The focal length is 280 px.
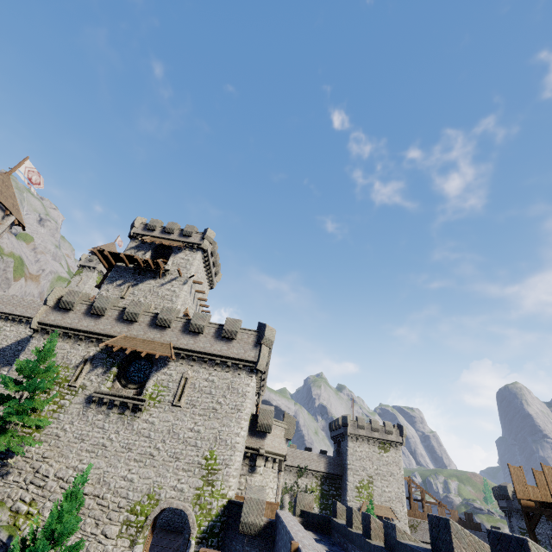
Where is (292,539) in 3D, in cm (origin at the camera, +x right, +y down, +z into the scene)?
(66, 1031, 1080)

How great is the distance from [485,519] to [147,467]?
4011 inches

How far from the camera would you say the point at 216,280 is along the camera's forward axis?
46.2 meters

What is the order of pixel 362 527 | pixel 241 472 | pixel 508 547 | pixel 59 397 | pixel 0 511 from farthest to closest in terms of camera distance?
1. pixel 241 472
2. pixel 59 397
3. pixel 0 511
4. pixel 362 527
5. pixel 508 547

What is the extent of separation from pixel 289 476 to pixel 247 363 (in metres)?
37.3

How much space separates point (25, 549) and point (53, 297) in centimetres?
1948

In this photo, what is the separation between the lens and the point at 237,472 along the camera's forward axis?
65.2 ft

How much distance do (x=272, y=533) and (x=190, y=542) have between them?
17.1ft

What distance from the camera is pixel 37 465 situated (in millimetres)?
18562

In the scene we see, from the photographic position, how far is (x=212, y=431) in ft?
68.2

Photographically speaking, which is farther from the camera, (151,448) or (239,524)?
(151,448)

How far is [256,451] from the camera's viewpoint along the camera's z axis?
78.6 feet

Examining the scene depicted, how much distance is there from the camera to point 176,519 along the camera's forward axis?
31.2 metres

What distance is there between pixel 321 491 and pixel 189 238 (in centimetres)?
4742

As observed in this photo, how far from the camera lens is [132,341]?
23547 mm

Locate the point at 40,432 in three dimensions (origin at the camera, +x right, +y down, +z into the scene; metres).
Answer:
(-17.07, 11.33, 19.97)

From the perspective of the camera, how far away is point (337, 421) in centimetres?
5356

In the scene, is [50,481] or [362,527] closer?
[362,527]

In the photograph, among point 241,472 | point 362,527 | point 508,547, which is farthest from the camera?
point 241,472

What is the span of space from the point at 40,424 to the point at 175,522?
74.8ft

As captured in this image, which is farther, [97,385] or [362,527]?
[97,385]

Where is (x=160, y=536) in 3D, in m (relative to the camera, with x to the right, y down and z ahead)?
(-11.64, 26.28, 27.89)

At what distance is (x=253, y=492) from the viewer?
1791 centimetres
